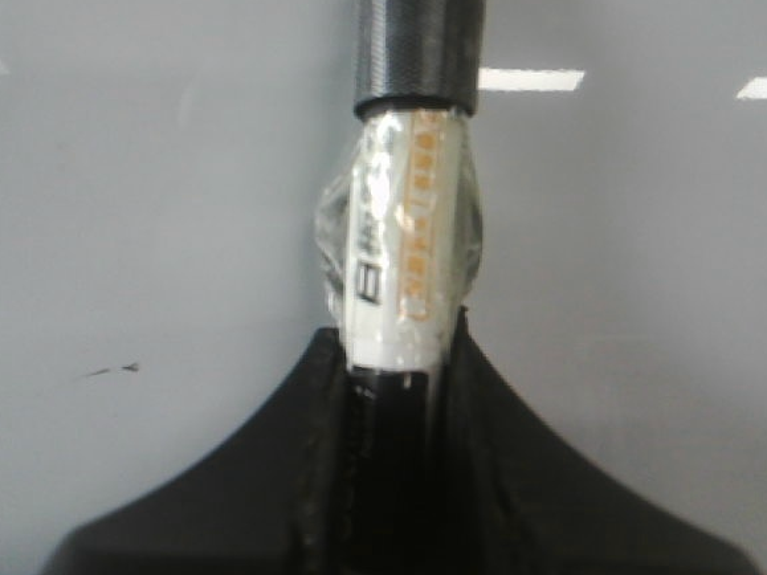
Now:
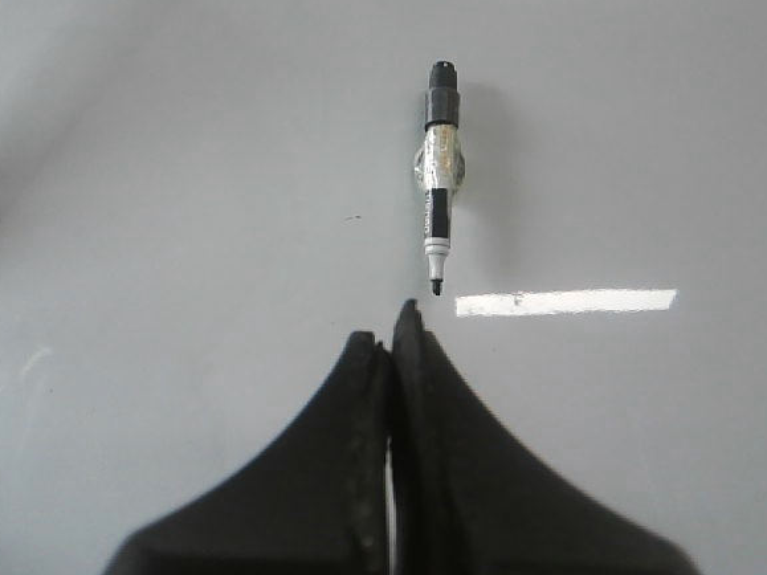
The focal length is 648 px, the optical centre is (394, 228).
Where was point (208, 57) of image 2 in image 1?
out of view
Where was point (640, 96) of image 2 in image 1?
out of view
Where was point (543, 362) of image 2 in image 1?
out of view
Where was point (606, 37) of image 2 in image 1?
out of view
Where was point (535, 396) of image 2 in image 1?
out of view
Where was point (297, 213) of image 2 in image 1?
out of view
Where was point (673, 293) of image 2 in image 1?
out of view
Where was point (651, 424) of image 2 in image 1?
out of view
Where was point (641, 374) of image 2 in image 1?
out of view
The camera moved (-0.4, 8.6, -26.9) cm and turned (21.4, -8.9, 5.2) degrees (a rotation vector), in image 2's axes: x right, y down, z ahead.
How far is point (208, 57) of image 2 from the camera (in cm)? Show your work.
In image 1: out of view, so can't triangulate
Depth: about 40.9 cm
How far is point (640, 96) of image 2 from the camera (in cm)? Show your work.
In image 1: out of view, so can't triangulate
Depth: about 39.2 cm
